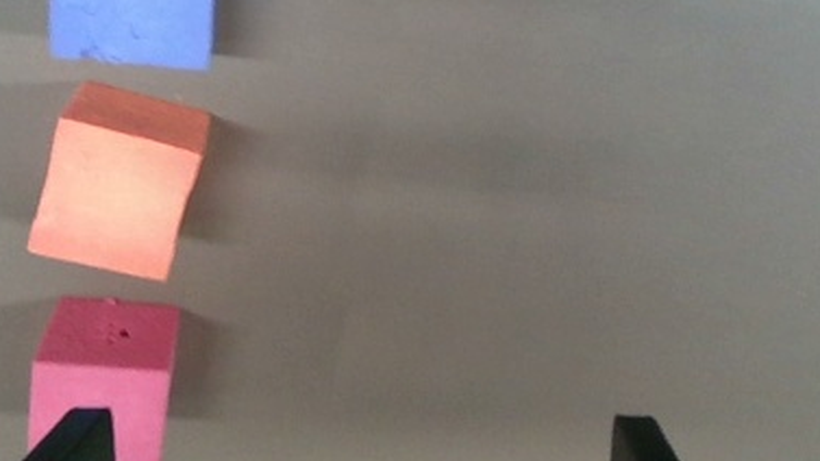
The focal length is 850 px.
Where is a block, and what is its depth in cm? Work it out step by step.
Position in the image: (129, 151)
Edges: (98, 267), (141, 96)
Size in pixels = sqrt((141 - 98)**2 + (267 - 96)**2) = 176 px
Actual size ~ 8.0 cm
Depth = focal length * actual size / size in pixels = 850 * 8.0 / 176 = 38.6 cm
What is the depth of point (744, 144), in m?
0.474
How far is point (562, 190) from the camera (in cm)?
46.1
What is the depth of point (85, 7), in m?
0.330
